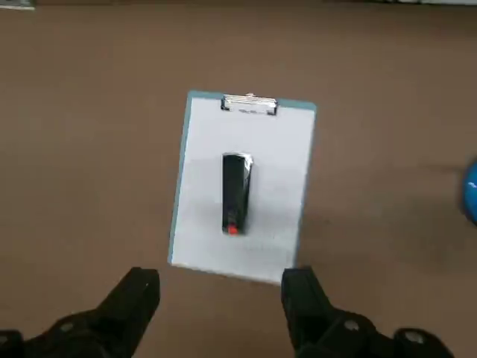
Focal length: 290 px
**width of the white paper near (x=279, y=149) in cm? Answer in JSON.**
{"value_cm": 21.8}

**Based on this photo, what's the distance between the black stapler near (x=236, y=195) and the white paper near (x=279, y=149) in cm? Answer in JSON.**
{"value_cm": 11.6}

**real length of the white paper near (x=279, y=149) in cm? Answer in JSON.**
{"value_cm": 30.8}

